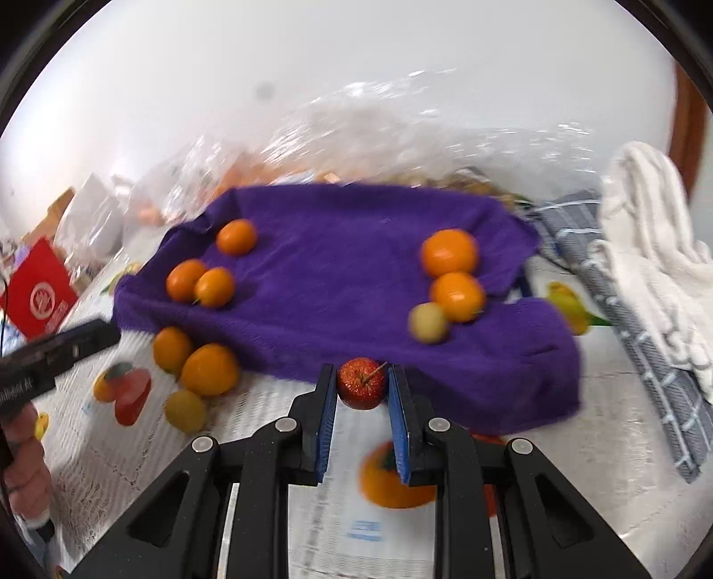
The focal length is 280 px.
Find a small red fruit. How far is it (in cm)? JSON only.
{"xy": [361, 383], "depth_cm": 11.0}
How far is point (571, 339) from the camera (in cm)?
12.1
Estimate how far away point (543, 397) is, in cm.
11.7
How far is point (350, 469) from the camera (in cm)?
12.2
